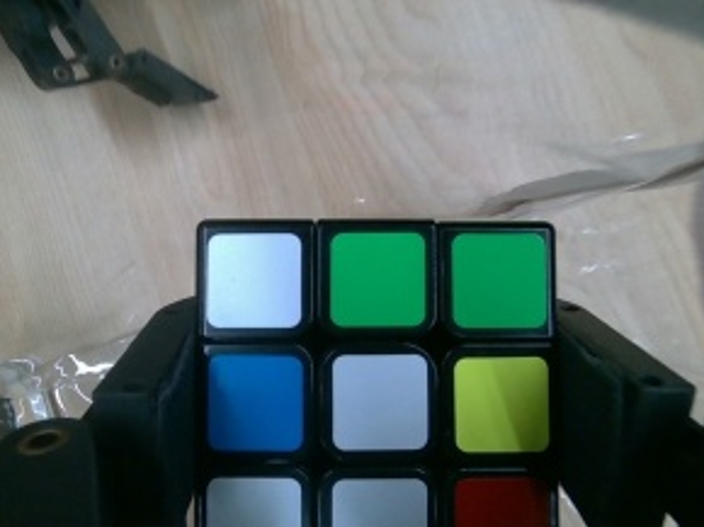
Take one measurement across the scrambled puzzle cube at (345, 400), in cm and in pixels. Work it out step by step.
Real size ≈ 5.3 cm
Edge pixels: (197, 400), (554, 400)
Apparent size = 554 − 197 = 357 px
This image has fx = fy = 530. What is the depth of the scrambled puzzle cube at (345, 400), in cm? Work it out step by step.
Depth = focal length × real size / apparent size = 530 × 5.3 / 357 = 7.9 cm
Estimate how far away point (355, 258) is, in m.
0.080
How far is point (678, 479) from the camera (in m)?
0.065
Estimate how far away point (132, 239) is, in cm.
26.1
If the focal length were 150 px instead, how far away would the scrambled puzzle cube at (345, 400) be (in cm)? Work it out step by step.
Depth = focal length × real size / apparent size = 150 × 5.3 / 357 = 2.2 cm
